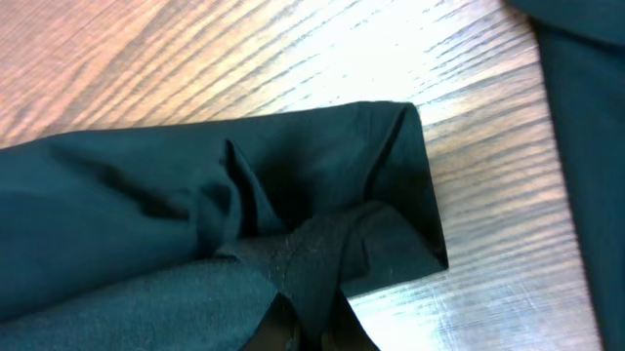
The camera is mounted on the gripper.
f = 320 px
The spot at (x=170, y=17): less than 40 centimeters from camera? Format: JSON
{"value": true}
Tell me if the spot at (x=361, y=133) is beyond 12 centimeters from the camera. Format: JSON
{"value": true}
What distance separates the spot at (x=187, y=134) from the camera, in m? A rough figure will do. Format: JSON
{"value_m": 0.20}
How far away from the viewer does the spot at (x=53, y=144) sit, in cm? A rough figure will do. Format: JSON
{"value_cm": 22}
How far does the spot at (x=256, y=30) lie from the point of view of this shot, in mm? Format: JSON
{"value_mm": 182}
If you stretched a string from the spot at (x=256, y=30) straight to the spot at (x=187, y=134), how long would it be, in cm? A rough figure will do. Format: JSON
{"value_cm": 8}
